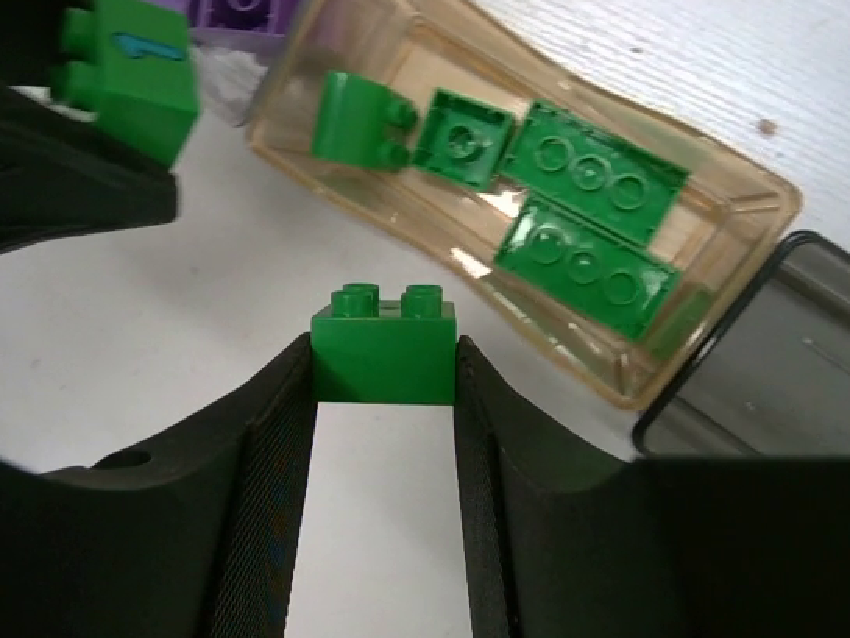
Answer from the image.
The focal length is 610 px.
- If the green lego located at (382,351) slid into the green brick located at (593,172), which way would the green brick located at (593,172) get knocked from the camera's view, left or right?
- Right.
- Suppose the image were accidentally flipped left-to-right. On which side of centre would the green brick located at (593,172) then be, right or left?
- Left.
